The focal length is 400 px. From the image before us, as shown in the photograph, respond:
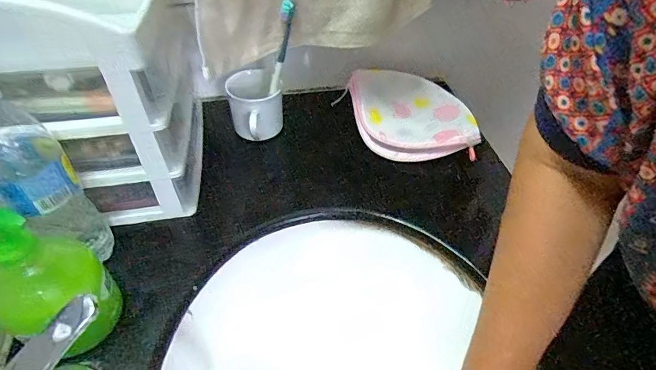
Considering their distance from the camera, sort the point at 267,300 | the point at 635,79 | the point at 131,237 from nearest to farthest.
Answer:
the point at 635,79
the point at 131,237
the point at 267,300

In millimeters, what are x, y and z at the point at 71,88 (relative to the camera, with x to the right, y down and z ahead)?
(-249, -93, 389)

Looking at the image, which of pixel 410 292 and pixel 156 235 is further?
pixel 410 292

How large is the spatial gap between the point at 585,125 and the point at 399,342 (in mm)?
666

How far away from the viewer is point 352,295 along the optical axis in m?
0.855

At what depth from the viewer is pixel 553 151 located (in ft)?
1.070

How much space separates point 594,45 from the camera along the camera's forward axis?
25.0 cm

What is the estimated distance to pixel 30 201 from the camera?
1.140ft

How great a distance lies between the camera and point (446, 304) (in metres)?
0.845

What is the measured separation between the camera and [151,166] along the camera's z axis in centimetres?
42.8

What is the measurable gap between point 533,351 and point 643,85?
0.207m

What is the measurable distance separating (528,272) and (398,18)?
0.312 meters

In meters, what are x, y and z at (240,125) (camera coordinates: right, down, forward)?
(-0.128, -0.086, 0.582)

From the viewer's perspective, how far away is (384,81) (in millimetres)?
638

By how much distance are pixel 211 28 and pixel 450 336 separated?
73.0 cm

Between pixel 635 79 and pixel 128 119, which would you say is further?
pixel 128 119

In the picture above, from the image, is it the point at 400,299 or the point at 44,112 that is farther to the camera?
the point at 400,299

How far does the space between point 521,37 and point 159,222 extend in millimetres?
650

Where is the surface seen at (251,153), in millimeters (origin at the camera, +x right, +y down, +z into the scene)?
(-112, -46, 593)

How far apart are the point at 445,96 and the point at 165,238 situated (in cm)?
46.0

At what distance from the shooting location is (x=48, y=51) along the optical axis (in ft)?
1.086

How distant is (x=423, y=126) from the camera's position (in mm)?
592

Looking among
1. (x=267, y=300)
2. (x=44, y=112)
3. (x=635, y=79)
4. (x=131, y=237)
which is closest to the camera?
(x=635, y=79)
